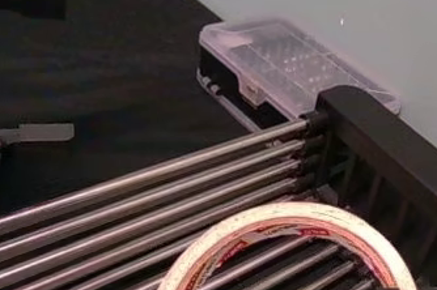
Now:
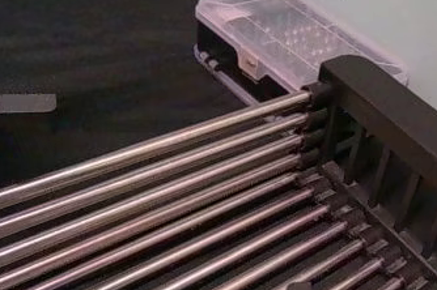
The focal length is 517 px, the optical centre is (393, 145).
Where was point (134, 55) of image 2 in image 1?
[139, 78]
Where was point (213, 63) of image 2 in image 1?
[215, 88]
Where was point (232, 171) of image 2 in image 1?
[232, 194]
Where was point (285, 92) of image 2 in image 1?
[284, 118]
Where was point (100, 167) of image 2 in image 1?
[110, 190]
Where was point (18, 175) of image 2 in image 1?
[34, 196]
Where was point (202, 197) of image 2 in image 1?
[203, 218]
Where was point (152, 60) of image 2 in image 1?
[156, 84]
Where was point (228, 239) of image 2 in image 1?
[227, 259]
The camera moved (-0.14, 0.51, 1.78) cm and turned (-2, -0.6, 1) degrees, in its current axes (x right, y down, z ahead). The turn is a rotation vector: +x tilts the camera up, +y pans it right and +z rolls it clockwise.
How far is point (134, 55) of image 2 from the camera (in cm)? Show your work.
Same point in image 1: (139, 78)
Lens distortion: small
Corrected for the turn = (139, 78) rotated by (2, 0.6, -1) degrees = (143, 64)
Shift in x = 143 - 134 = 9 px, too small to triangulate
Depth by eye ~ 41.6 cm
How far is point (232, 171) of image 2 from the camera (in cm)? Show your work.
Same point in image 1: (232, 194)
Lens distortion: small
Corrected for the turn = (232, 194) rotated by (2, 0.6, -1) degrees = (239, 178)
Shift in x = 239 - 232 = 7 px, too small to triangulate
Depth by eye ~ 28.3 cm
